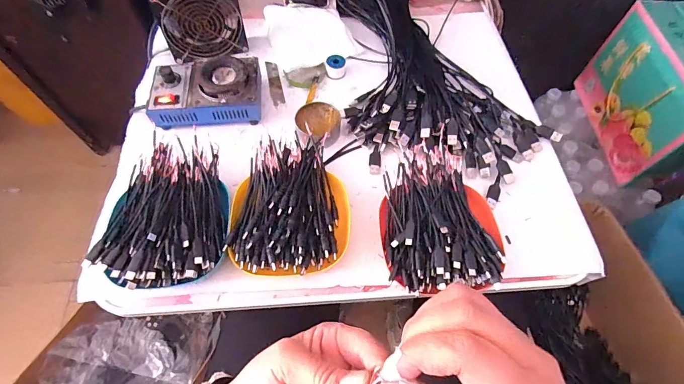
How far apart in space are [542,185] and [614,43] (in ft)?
1.90

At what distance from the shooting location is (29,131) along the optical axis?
3.620 ft

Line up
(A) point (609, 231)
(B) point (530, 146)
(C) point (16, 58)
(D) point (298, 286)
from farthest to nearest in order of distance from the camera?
(C) point (16, 58) > (A) point (609, 231) > (B) point (530, 146) > (D) point (298, 286)

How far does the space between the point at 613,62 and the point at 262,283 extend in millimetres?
901

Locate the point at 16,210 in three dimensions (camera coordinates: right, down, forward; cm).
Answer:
(-96.9, 5.6, 109.3)

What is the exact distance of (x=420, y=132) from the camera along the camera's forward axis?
49.2cm

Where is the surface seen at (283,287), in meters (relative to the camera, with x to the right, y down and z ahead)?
(-0.066, 0.108, 0.414)

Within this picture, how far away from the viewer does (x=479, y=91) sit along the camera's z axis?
21.52 inches

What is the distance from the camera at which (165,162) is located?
44.6cm

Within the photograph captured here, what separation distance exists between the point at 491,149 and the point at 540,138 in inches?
3.23

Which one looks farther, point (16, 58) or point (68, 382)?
point (16, 58)

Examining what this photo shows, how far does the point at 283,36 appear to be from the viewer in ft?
2.01

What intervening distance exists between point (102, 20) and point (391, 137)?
699mm

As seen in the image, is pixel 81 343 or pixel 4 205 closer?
pixel 81 343

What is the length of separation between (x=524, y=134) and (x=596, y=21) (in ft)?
1.89

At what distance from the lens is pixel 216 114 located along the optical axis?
1.662ft

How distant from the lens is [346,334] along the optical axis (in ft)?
0.76

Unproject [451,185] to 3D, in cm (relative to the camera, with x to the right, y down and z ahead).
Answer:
(12.9, -0.7, 43.2)

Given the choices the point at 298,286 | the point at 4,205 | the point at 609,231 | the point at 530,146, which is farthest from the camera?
the point at 4,205

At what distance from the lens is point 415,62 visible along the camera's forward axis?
0.55 meters

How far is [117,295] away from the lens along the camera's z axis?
0.40 m

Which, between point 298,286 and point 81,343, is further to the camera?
point 81,343

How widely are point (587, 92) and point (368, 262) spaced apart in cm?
81.3
